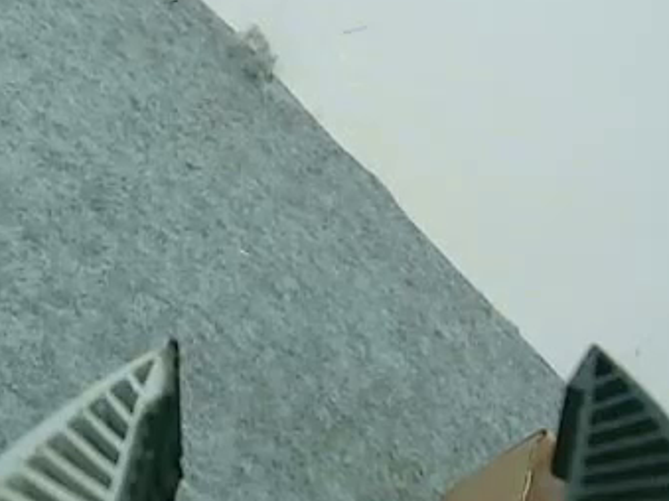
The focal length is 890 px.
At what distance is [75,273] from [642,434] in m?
0.222

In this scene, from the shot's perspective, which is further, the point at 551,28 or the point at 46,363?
the point at 551,28

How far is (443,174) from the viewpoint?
0.485 m

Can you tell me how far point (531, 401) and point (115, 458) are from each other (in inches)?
14.79

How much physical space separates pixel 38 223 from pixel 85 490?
0.715 ft

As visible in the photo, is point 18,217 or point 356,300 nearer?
point 18,217

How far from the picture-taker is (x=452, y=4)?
0.452 m

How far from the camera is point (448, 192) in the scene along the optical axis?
1.597 feet

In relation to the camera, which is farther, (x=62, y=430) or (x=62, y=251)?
(x=62, y=251)

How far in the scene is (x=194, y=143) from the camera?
15.61 inches

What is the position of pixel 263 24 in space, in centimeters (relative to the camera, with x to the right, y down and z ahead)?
(-3.9, -12.4, 49.0)

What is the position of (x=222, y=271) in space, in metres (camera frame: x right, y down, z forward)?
(-0.044, 0.008, 0.348)

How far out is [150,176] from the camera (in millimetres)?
358

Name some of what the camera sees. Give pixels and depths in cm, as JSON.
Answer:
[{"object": "pale wall", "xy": [545, 20], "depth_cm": 44.0}]

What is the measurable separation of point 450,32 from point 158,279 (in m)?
0.220

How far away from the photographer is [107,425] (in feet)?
0.351

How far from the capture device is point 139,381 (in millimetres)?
116

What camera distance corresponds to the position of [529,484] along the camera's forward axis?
0.330 m
